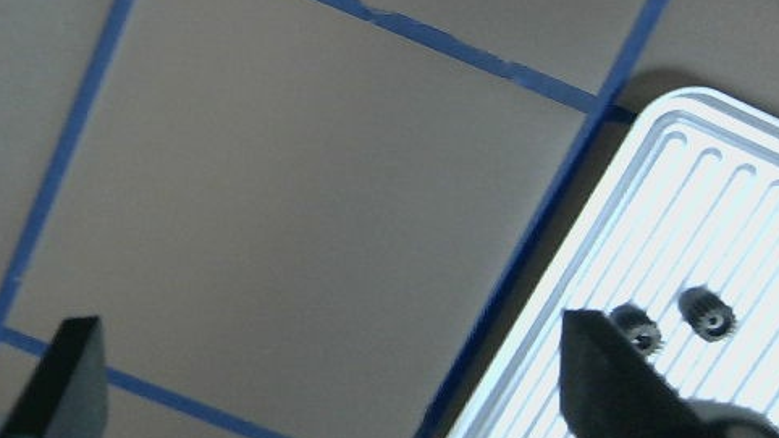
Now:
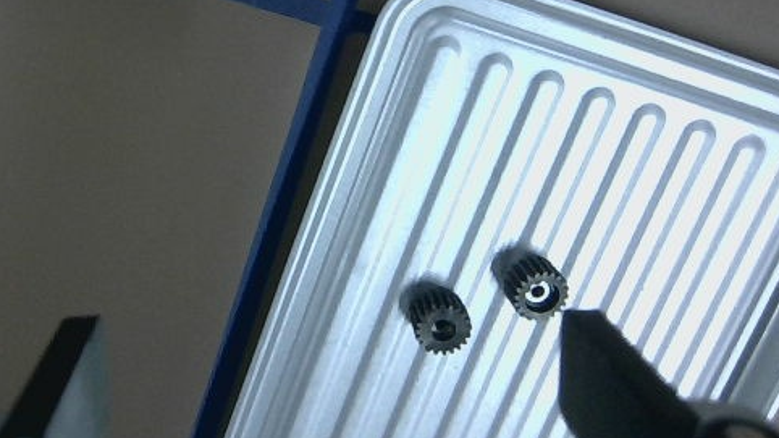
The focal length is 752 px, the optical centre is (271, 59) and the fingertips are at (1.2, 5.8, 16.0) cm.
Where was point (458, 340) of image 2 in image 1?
[651, 350]
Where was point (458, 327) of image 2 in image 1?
[652, 340]
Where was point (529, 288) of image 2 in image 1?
[708, 317]
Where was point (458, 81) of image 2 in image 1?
[681, 163]
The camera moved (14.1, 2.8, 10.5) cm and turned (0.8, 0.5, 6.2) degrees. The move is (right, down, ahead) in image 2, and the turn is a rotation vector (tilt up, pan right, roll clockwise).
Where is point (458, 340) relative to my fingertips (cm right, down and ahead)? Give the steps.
In image 1: (651, 350)
Lens distortion: small
Without the rotation = (651, 350) rotated by (-0.8, -0.5, -6.2) degrees = (674, 318)
Shift in x = 674 - 458 = 216 px
Pixels from centre = 674 - 271 = 403 px
Depth = (focal length * move right - pixels from centre * move ahead) / shift = (752 * 14.1 - 403 * 10.5) / 216 = (10603.2 - 4231.5) / 216 = 6371.7 / 216 = 29.5 cm
Right of the camera = (x - centre x) * depth / focal length = (458 - 271) * 29.5 / 752 = 7.3 cm
Down from the camera = (y - centre y) * depth / focal length = (340 - 59) * 29.5 / 752 = 11.0 cm
Offset = (right, down, depth) - fingertips = (7.3, 11.0, 29.5) - (1.2, 5.8, 16.0) = (6.1, 5.2, 13.5) cm
If I closed now, would that point be between the fingertips? no
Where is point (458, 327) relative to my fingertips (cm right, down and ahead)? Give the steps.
In image 1: (652, 340)
Lens distortion: small
Without the rotation = (652, 340) rotated by (-0.8, -0.5, -6.2) degrees = (674, 308)
Shift in x = 674 - 458 = 216 px
Pixels from centre = 674 - 271 = 403 px
Depth = (focal length * move right - pixels from centre * move ahead) / shift = (752 * 14.1 - 403 * 10.5) / 216 = (10603.2 - 4231.5) / 216 = 6371.7 / 216 = 29.5 cm
Right of the camera = (x - centre x) * depth / focal length = (458 - 271) * 29.5 / 752 = 7.3 cm
Down from the camera = (y - centre y) * depth / focal length = (327 - 59) * 29.5 / 752 = 10.5 cm
Offset = (right, down, depth) - fingertips = (7.3, 10.5, 29.5) - (1.2, 5.8, 16.0) = (6.1, 4.7, 13.5) cm
If I closed now, would that point be between the fingertips? no
